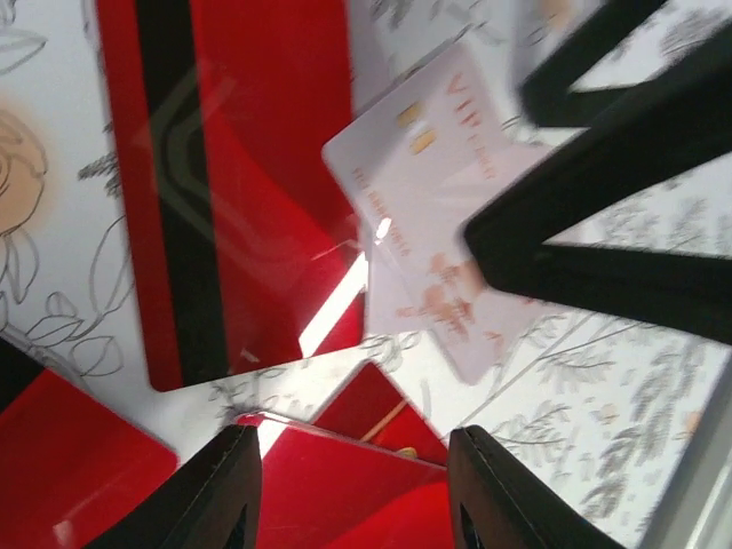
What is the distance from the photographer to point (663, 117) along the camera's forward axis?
63 millimetres

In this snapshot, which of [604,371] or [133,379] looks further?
[604,371]

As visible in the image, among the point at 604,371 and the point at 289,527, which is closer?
the point at 289,527

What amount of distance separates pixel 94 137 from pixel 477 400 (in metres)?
0.126

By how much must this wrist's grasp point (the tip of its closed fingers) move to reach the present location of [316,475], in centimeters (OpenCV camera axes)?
(-1.1, 1.8, 3.2)

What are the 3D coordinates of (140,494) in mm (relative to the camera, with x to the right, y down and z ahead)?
(-49, 48, 105)

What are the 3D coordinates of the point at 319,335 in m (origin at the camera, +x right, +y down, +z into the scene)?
(-0.012, 0.015, 0.124)

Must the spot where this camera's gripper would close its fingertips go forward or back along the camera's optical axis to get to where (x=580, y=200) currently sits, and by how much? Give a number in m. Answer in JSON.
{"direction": "back", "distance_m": 0.018}

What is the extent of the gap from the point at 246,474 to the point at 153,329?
0.119ft

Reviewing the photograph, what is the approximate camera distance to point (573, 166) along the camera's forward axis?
7.5 cm

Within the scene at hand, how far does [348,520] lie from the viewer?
134 millimetres

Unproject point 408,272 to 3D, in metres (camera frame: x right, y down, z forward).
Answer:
(0.011, 0.000, 0.135)

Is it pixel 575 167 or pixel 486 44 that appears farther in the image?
pixel 486 44

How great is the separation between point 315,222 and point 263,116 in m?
0.027

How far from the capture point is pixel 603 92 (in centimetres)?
14.1

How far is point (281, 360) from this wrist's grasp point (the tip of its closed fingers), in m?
0.033

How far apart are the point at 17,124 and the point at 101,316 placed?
3.9 centimetres

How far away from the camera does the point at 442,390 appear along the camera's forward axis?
0.147 meters

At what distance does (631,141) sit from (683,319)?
0.032 meters

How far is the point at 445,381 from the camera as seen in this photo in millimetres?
147

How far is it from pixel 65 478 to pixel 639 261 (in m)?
0.116

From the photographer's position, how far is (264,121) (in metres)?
0.110

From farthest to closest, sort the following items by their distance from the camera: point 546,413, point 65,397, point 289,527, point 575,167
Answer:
point 546,413, point 289,527, point 65,397, point 575,167

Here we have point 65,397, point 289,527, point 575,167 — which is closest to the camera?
point 575,167

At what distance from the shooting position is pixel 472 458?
83mm

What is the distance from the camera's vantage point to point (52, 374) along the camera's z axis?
0.308ft

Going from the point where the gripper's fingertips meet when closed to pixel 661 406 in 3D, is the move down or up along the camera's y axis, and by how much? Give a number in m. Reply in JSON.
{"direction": "down", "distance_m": 0.022}
